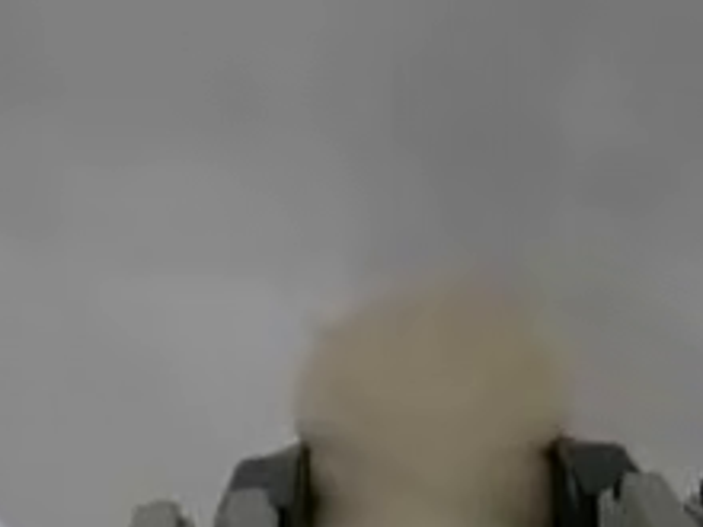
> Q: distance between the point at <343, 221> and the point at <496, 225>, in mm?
37 mm
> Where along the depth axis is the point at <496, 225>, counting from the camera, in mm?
257 mm
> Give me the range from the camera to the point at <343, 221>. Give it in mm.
255 mm
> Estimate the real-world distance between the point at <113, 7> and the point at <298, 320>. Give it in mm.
86 mm
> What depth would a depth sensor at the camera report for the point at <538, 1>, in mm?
252 mm
